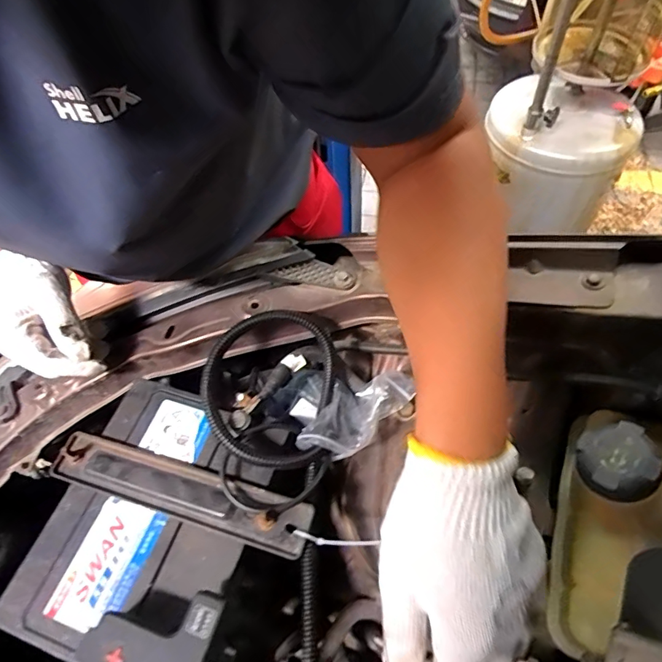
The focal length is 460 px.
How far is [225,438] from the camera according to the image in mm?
377

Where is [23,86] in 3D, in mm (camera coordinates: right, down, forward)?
(-140, -111, 212)

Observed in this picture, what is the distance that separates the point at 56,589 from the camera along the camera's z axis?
350mm

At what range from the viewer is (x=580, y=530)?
375 mm

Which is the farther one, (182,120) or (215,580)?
(215,580)

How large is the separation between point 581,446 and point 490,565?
0.556ft

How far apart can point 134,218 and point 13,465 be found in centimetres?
36.8

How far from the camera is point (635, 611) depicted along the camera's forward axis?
0.262m

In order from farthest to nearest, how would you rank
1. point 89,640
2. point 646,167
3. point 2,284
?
point 646,167
point 2,284
point 89,640

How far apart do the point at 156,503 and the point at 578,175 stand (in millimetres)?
1191

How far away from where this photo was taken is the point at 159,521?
14.68 inches

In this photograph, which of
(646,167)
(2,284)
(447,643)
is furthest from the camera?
(646,167)

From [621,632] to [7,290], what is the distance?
1.728 feet

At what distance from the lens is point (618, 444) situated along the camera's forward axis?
35.5 cm

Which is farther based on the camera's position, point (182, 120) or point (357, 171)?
point (357, 171)

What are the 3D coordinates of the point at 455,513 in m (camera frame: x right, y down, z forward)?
(0.068, 0.099, 0.251)

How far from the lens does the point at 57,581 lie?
0.354 m

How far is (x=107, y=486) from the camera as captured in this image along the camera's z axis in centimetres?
38.8

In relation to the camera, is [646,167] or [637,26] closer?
[637,26]

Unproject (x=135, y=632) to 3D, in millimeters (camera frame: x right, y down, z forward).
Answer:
(-130, 200, 307)

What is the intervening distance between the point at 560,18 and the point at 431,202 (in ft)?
3.145

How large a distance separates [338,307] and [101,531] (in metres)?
0.275

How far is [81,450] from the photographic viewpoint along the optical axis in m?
0.407
